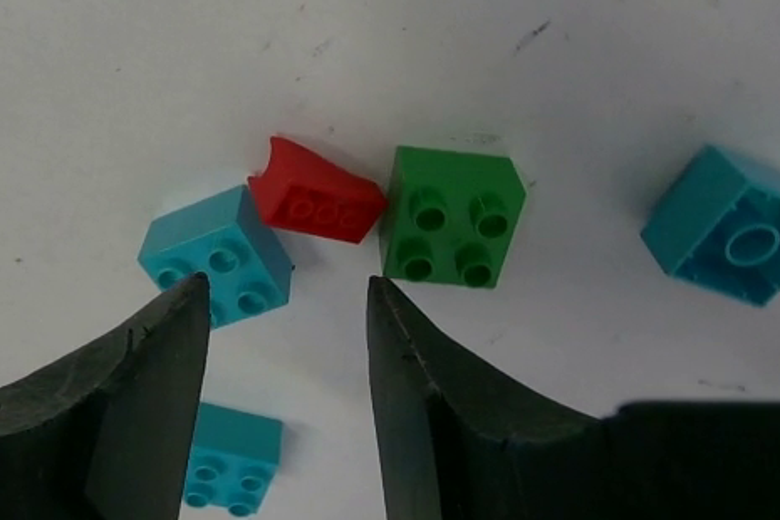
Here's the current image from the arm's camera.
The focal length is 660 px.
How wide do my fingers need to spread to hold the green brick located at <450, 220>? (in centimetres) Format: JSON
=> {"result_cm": 3.2}
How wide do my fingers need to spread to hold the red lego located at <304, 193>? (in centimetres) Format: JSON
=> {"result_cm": 2.0}
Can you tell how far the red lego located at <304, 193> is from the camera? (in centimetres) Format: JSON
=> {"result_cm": 17.1}
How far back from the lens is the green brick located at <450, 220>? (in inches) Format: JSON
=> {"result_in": 6.7}
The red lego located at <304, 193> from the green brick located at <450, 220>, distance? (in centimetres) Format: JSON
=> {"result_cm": 3.8}
